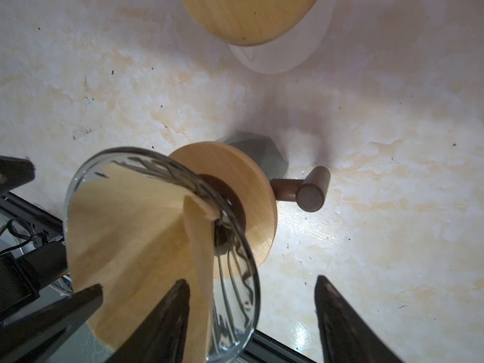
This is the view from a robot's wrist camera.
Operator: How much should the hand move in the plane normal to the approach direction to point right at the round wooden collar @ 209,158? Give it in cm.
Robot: Left by 2.6cm, then up by 3.3cm.
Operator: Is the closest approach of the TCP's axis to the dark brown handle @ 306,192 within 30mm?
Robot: No.
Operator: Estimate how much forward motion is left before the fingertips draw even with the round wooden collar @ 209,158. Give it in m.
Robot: Around 0.067m.
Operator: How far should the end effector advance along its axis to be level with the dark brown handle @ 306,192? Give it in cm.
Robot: Around 5.5cm.
